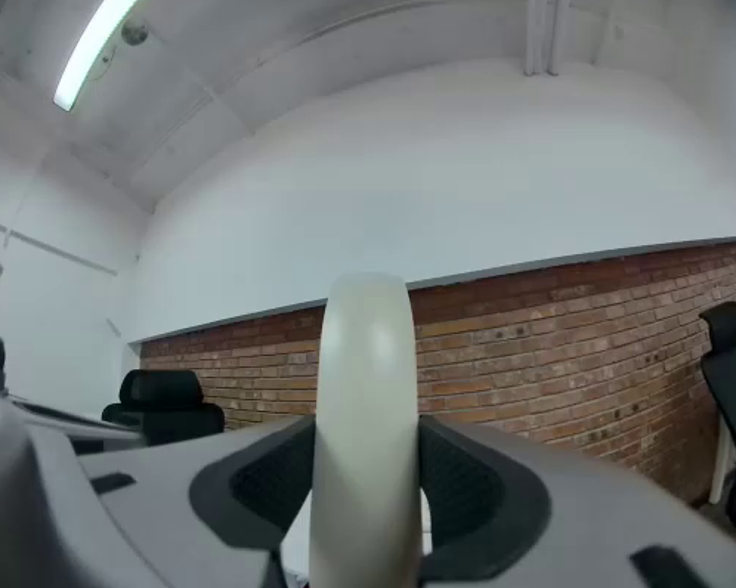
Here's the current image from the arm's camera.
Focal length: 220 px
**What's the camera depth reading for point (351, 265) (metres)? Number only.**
0.921

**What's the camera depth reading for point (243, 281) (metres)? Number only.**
1.120

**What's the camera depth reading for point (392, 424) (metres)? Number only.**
0.096

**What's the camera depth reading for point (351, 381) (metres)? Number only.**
0.104

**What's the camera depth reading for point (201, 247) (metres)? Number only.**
1.385

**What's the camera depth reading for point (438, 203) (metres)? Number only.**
0.876

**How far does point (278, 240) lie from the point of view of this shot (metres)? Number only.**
1.110

